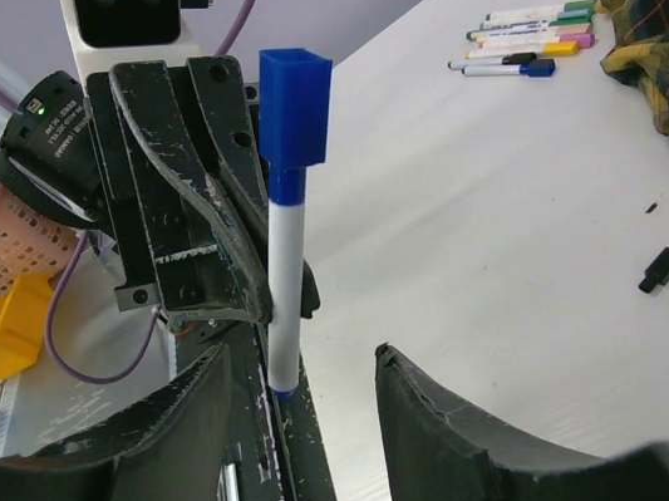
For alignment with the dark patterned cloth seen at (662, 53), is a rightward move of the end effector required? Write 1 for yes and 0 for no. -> 1
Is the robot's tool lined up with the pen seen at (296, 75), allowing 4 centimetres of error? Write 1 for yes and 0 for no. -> 0
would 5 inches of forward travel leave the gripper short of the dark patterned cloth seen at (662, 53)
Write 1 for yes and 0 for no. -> 1
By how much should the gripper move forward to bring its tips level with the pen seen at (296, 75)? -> about 1 centimetre
